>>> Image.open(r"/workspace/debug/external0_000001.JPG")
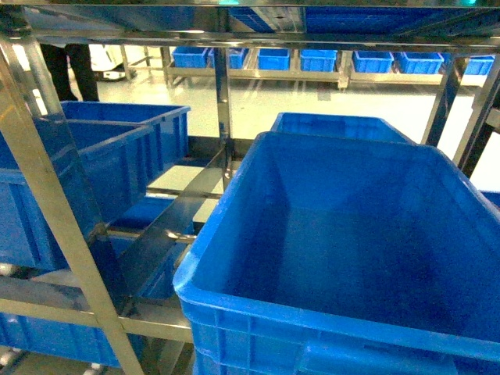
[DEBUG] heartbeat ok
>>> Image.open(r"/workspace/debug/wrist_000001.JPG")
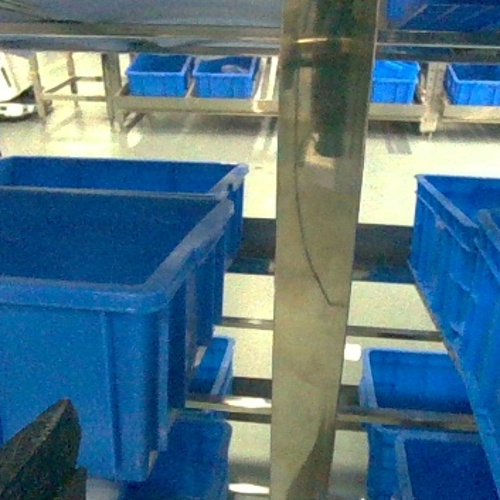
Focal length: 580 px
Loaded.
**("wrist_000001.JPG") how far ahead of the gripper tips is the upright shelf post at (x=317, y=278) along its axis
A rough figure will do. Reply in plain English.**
I'd say 173 mm.

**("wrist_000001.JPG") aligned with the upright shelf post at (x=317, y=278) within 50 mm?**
no

